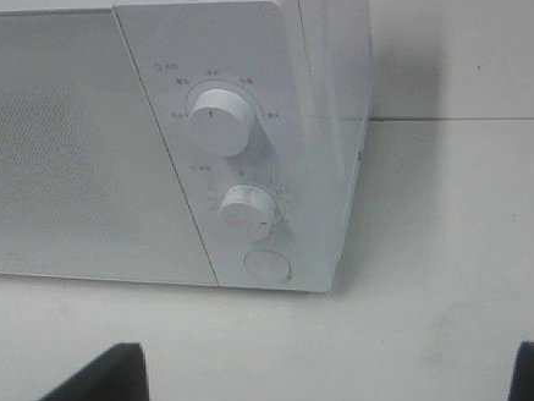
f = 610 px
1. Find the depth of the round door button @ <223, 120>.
345 mm
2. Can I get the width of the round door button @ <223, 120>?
36 mm
